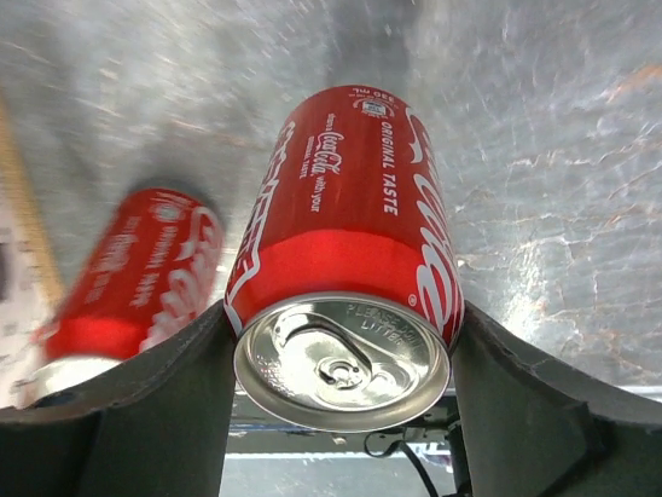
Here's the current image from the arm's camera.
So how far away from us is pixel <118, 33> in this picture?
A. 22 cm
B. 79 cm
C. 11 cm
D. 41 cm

A

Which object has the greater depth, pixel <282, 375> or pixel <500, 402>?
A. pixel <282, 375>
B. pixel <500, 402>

A

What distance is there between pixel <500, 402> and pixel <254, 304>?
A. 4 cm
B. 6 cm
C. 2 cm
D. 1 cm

B

